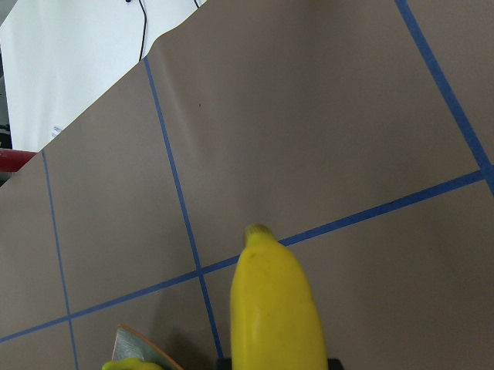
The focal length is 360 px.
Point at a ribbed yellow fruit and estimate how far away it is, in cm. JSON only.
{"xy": [276, 331], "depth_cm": 13.5}
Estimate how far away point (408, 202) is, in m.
0.387
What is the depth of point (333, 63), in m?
0.443
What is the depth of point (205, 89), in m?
0.564
